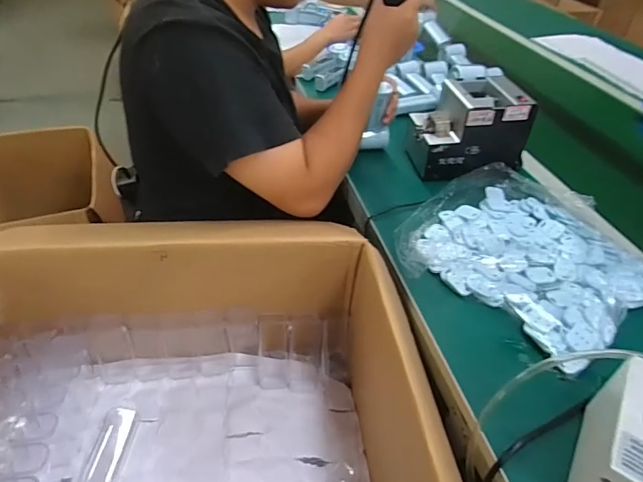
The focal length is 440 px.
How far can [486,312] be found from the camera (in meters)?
0.599

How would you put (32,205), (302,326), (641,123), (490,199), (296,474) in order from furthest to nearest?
(32,205) > (641,123) > (490,199) > (302,326) > (296,474)

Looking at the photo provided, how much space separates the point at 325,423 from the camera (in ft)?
1.899

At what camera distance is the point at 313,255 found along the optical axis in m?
0.549

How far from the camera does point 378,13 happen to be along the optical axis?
23.12 inches

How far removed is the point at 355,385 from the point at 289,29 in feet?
4.507

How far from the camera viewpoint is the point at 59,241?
0.536m

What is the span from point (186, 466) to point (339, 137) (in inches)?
18.56

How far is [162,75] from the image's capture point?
1.801ft

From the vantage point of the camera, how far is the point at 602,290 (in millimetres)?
591

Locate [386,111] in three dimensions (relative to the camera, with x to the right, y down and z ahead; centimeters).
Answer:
(12.1, -24.3, 81.2)

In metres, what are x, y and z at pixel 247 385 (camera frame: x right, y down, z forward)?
(-0.101, 0.198, 0.606)

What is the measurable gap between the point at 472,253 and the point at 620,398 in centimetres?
29.0

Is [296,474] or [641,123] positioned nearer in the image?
[296,474]

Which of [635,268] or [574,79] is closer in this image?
[635,268]

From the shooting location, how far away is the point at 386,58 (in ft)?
2.060

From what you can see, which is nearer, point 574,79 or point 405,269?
point 405,269

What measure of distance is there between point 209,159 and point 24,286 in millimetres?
268

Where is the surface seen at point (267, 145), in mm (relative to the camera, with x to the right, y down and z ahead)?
(-72, -126, 574)

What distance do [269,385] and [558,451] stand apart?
0.347 m

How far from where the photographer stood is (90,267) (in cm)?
53.5

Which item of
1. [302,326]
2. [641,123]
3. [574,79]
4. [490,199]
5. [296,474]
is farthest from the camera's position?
[574,79]

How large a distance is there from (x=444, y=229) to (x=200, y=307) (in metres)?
0.390
